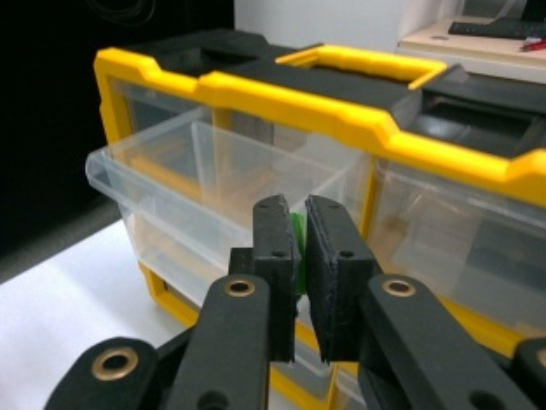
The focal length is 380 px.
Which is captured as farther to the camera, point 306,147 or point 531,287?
point 306,147

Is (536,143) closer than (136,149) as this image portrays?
Yes

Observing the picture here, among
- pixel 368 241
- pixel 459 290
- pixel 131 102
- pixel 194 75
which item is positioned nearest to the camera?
pixel 459 290

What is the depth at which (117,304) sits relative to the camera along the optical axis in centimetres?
48.8

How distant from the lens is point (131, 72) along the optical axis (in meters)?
0.289

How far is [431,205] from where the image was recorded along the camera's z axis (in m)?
0.199

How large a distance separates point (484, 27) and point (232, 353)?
168.1cm

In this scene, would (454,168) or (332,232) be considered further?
(454,168)

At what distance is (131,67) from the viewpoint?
0.940ft

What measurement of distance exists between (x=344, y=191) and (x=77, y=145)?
1432mm

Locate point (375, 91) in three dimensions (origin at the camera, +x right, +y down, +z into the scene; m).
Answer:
(0.060, -0.066, 0.222)

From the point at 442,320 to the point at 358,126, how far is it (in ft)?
0.463

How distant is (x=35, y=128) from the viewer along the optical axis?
48.81 inches

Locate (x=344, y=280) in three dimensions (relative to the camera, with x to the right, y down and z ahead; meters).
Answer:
(0.015, 0.015, 0.078)

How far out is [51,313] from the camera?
474 millimetres

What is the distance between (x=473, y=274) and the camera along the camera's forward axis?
20.3 centimetres

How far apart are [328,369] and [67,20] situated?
1.330 m

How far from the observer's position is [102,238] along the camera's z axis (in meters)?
0.600

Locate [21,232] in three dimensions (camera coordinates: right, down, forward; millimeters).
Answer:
(-919, 102, 1353)

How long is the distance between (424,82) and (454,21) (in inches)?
63.41

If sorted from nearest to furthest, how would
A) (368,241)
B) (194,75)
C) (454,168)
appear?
1. (454,168)
2. (368,241)
3. (194,75)

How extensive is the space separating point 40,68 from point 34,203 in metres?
0.476

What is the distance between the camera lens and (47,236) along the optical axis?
147.1 centimetres
